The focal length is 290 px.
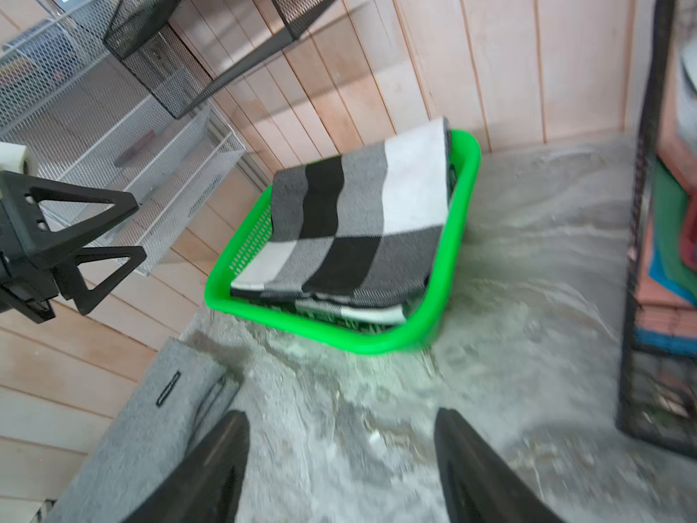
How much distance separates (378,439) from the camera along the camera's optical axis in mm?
293

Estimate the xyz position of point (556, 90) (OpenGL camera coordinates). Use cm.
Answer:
(26.0, 20.0, -36.7)

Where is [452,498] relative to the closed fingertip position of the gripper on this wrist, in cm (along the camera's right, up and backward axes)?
(3.0, -1.2, 1.3)

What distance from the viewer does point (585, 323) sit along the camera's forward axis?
257 mm

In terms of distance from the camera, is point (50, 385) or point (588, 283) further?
point (50, 385)

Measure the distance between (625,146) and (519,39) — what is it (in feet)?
0.541

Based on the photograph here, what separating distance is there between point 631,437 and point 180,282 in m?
0.729

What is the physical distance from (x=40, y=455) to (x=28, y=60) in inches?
23.09

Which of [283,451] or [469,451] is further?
[283,451]

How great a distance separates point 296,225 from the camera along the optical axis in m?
0.481

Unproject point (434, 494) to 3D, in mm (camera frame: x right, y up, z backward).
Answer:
(72, -180, -245)

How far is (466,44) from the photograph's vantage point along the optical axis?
0.376 metres

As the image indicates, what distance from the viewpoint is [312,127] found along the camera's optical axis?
60.6 cm

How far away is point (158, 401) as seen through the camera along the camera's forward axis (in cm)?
43.4

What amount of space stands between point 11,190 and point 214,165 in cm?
48.2

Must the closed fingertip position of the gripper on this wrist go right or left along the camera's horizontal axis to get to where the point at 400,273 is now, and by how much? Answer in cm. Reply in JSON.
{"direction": "right", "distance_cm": 5.2}

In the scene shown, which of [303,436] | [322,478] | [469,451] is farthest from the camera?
[303,436]

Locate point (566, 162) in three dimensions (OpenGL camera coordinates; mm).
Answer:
(264, 113, -356)

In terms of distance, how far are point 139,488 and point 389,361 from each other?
0.338 m

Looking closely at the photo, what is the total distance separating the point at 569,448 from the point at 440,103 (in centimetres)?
42.6

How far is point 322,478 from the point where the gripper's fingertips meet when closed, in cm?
25.9

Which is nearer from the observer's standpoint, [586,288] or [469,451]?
[469,451]

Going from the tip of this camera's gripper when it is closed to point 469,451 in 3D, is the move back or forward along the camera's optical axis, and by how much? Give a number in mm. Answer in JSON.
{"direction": "back", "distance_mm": 22}

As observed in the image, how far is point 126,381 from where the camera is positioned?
0.590 metres

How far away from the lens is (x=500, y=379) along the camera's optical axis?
267 millimetres

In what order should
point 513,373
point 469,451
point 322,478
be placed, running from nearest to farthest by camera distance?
point 469,451
point 513,373
point 322,478

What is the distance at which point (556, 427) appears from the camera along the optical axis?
22.9cm
